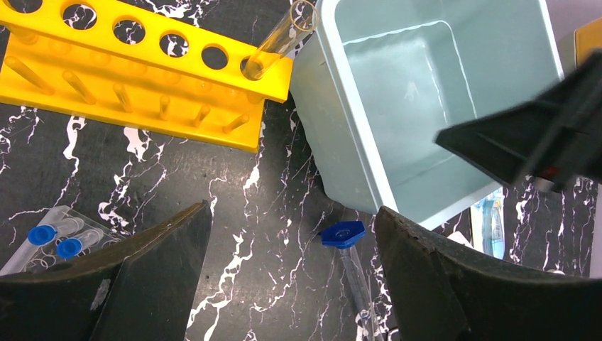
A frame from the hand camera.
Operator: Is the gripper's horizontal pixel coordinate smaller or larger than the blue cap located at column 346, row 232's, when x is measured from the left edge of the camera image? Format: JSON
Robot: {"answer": "smaller"}
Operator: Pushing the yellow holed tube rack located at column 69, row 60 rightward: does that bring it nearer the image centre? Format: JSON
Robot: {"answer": "yes"}
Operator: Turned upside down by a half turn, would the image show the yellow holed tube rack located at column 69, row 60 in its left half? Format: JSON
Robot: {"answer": "no"}
